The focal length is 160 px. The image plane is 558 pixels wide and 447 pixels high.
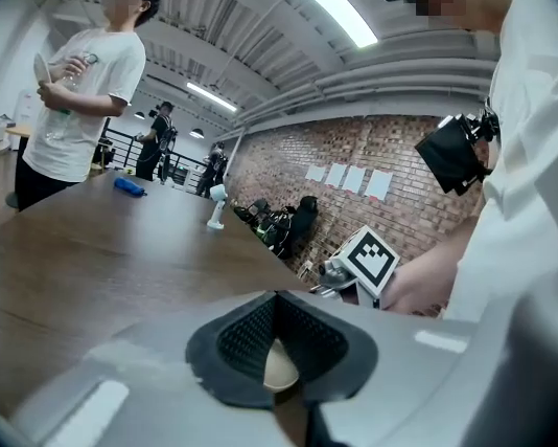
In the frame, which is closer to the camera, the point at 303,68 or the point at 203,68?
the point at 303,68

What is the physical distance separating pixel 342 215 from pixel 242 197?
2399mm

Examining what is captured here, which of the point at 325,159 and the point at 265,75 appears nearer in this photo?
the point at 325,159

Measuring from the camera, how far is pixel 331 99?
2042mm

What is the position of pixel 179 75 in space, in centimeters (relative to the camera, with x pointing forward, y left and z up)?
(258.1, 252.4, 372.6)

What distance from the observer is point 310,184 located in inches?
80.34

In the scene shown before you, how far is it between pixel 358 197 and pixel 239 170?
3.302 meters

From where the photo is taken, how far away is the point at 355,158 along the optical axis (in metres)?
1.601

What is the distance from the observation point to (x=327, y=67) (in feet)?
4.441

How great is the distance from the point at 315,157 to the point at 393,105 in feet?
3.919

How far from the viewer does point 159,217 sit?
457 millimetres

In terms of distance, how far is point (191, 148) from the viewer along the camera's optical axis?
4533 mm

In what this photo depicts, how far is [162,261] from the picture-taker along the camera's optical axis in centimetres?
29.7

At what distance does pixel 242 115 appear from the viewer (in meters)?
3.441

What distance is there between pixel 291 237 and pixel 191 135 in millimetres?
5069

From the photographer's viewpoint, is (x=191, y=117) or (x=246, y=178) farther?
(x=191, y=117)

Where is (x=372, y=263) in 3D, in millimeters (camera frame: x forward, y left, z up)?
(174, -111, -49)

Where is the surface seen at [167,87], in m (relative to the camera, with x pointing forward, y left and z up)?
(2.877, 3.100, 3.761)

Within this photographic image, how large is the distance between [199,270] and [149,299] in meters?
0.140

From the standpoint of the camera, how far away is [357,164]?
1.573 metres

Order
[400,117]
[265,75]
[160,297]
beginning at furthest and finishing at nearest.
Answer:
1. [265,75]
2. [400,117]
3. [160,297]

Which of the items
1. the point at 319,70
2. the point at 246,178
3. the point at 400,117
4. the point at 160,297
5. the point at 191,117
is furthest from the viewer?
the point at 191,117

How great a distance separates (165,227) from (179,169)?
175.98 inches
